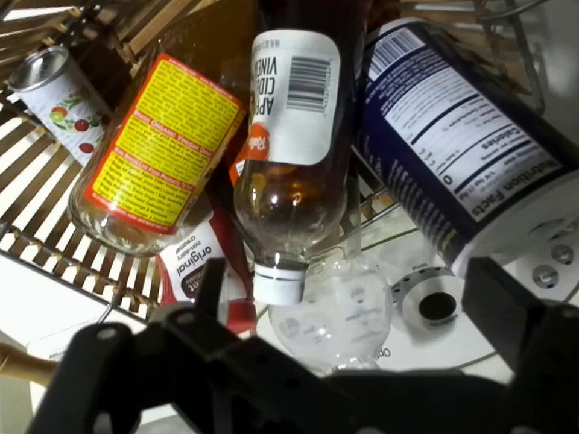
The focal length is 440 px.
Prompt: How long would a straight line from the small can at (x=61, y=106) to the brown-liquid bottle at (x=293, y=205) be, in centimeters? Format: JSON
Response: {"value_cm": 15.9}

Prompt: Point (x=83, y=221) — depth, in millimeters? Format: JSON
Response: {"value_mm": 255}

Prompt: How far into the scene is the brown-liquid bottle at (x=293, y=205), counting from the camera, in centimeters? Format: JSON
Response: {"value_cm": 22.7}

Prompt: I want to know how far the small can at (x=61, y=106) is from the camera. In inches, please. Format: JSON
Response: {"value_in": 10.4}

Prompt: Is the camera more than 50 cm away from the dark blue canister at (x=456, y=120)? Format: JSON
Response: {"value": false}

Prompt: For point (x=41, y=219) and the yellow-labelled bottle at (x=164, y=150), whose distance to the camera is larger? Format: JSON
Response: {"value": "point (x=41, y=219)"}

